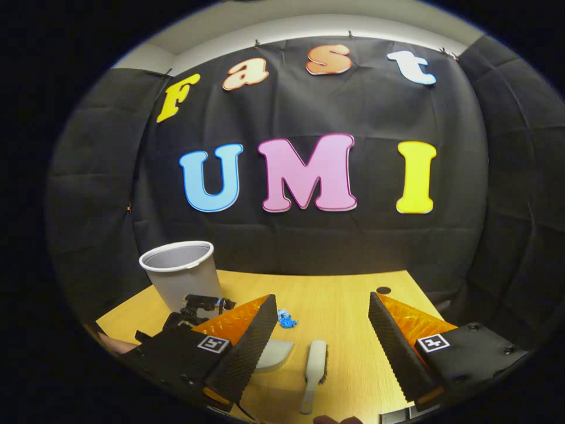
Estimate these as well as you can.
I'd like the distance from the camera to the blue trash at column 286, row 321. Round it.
about 46 cm

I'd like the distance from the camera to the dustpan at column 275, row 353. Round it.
about 33 cm

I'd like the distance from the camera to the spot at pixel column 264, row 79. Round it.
about 67 cm

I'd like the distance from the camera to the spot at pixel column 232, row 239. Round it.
about 87 cm

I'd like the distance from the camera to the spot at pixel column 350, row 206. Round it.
about 70 cm

